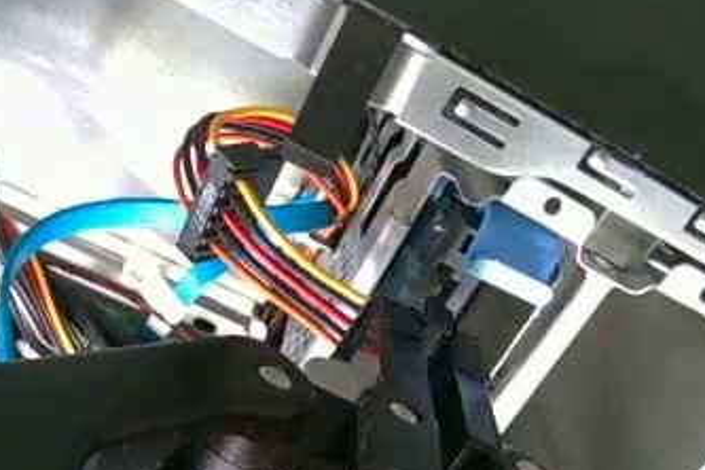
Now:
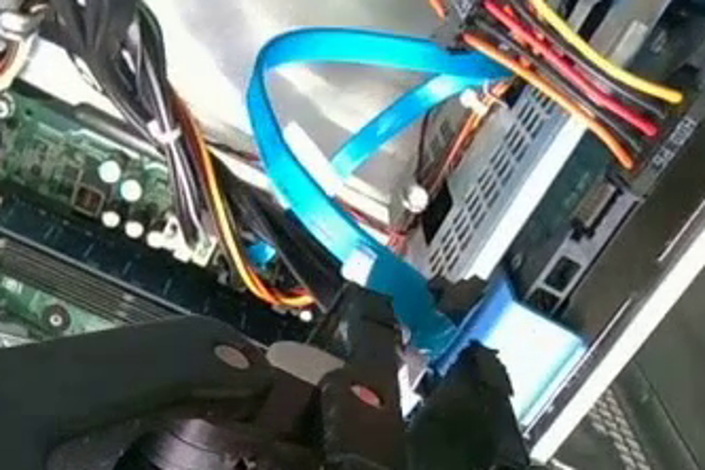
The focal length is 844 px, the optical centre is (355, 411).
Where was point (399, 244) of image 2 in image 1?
hidden
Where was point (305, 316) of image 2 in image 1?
hidden
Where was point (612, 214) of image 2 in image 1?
hidden
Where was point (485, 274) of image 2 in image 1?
hidden
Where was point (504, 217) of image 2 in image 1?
hidden
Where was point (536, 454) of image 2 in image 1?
out of view
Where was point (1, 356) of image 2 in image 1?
on the gripper
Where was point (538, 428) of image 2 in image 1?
out of view
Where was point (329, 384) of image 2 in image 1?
on the gripper
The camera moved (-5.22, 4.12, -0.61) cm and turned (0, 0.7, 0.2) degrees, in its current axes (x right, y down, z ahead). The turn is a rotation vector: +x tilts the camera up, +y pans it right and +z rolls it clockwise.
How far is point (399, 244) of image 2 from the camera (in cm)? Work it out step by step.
Match in image 1: hidden, so can't triangulate
Depth ≈ 27.1 cm
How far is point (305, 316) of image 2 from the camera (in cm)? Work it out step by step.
Match in image 1: hidden, so can't triangulate
Depth ≈ 33.7 cm
